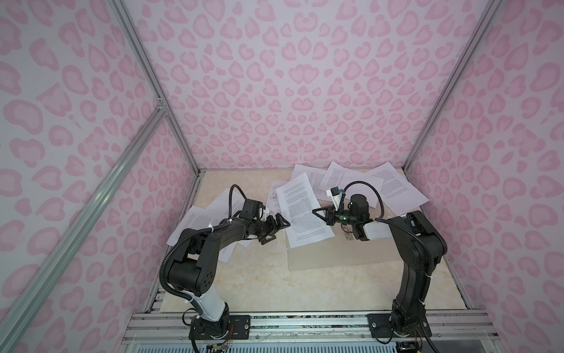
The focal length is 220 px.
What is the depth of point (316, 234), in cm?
96.1
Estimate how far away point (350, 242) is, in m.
0.950
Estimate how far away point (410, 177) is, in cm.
124.6
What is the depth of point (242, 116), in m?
1.026
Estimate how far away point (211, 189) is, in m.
1.171
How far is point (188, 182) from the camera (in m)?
1.215
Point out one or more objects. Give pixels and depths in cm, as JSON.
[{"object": "text sheet", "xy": [399, 195], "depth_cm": 111.4}, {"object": "diagonal aluminium frame bar", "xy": [148, 126], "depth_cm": 84.2}]
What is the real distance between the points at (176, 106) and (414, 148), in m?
1.180
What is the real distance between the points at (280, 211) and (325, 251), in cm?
27.8
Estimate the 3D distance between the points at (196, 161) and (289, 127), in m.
0.562
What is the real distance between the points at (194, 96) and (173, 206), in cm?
51.9
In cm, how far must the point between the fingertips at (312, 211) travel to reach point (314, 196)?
6.4
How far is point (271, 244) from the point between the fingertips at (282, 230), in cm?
7.6
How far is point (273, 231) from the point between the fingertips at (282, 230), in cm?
9.9
